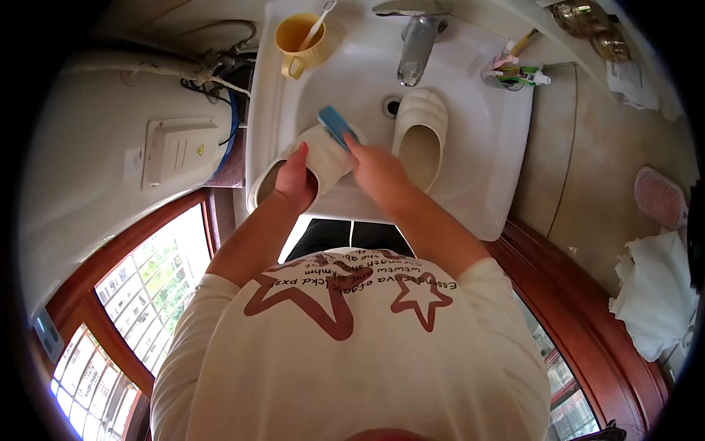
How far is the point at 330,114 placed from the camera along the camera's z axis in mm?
396

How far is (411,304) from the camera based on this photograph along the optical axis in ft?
0.72

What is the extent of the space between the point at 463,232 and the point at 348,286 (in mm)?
200

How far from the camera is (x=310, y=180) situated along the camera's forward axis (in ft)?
1.31

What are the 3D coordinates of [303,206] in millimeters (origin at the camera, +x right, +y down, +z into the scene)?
(-111, -54, 405)

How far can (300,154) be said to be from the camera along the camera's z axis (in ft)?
1.22

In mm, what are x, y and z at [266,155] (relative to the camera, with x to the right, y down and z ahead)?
(-199, -164, 414)

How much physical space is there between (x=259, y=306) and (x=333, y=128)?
1.123ft

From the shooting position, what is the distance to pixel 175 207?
0.82 metres

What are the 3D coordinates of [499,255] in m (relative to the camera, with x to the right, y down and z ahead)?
(0.412, 0.062, 0.587)

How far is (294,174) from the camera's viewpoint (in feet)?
1.23

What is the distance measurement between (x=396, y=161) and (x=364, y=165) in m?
0.06

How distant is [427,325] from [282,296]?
5.98 inches

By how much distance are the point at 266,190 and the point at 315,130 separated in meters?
0.15

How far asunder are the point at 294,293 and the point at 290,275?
0.04m

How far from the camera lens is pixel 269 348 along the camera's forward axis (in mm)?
168

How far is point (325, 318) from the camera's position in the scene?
21.2 centimetres

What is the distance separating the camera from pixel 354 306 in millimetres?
236
